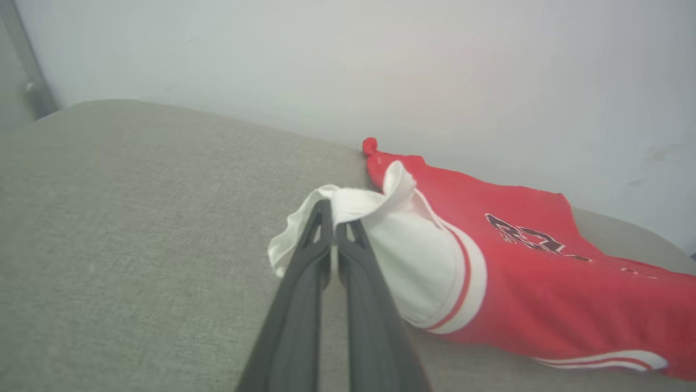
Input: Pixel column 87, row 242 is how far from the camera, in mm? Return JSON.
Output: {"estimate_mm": 193}
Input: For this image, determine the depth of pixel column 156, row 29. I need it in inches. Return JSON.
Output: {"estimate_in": 18.3}
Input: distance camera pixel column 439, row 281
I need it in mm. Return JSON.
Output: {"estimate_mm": 119}
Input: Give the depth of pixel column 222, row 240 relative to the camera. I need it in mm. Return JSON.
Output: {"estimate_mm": 222}
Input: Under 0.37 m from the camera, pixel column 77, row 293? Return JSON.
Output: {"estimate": true}
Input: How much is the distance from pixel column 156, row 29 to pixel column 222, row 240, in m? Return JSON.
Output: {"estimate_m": 0.475}
